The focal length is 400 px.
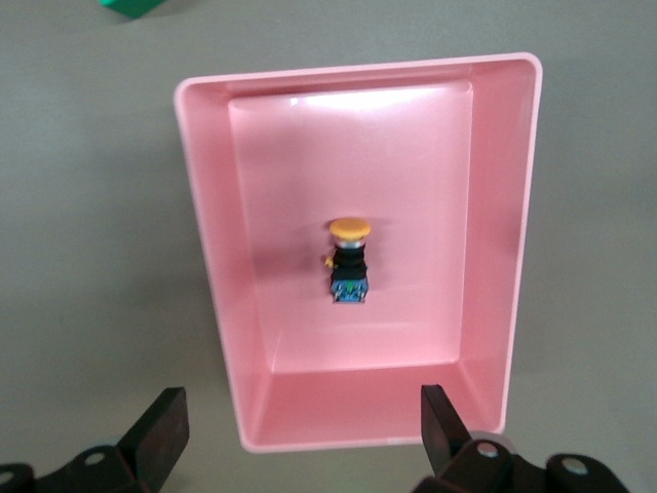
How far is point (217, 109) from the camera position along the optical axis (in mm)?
327

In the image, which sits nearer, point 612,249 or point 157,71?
point 157,71

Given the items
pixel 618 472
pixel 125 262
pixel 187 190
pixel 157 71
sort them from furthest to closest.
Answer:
pixel 618 472 > pixel 125 262 > pixel 187 190 > pixel 157 71

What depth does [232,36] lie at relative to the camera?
0.335 m

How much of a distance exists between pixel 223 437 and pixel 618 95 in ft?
1.832

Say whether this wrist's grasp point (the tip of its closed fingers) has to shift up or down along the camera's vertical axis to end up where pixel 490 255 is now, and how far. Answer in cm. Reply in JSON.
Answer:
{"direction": "up", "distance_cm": 5.4}

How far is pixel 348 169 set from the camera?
14.72 inches

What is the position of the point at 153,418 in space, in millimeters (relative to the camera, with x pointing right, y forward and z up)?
(-56, 124, -54)

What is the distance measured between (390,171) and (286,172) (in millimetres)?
98

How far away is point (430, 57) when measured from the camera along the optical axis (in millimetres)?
340

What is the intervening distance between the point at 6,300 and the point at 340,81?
16.53 inches

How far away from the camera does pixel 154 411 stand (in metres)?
0.129

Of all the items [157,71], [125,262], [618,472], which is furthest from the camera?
[618,472]

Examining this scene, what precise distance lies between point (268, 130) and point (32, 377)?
1.320 ft

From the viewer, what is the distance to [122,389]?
1.530ft

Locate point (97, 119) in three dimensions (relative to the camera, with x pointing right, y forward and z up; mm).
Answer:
(-214, 359, 117)

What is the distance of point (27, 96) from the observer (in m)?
0.352

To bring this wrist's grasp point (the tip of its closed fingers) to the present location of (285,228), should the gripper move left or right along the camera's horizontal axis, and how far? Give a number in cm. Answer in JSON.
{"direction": "left", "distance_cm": 3.4}

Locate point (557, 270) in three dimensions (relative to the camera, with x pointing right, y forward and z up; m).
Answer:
(0.237, 0.412, -0.023)

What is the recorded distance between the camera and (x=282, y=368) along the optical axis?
45.4cm

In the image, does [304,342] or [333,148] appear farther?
[304,342]

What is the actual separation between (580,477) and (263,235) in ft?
1.108

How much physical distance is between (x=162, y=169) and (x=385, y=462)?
0.440 meters

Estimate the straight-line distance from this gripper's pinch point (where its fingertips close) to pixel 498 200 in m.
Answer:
0.238

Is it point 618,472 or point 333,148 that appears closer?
point 333,148

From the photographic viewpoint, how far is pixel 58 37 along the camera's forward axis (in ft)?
1.100

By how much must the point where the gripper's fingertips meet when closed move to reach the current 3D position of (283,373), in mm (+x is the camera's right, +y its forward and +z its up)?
(-43, 291, -84)
